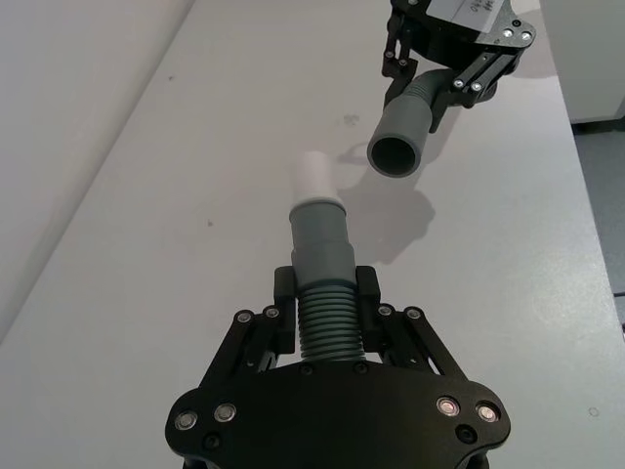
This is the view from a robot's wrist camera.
Please identify which of the spot at 208,259 and the spot at 577,102 is nearest the camera. The spot at 208,259, I think.
Under 3 in from the camera, the point located at 314,176? No
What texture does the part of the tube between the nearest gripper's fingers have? Ribbed, with rings around it
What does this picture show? It shows two black grippers, each holding a grey tube piece above a pale surface.
Can you measure the spot at 208,259 to the point located at 314,176? I'd say 7.0 in.
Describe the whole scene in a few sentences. Two black mechanical grippers are working over a pale, flat surface with a few small marks on it. The near gripper holds a grey ribbed tube with a white end, while the other, at the upper right, holds a grey tube with its open end facing the camera. A strip of grey floor shows at the right edge.
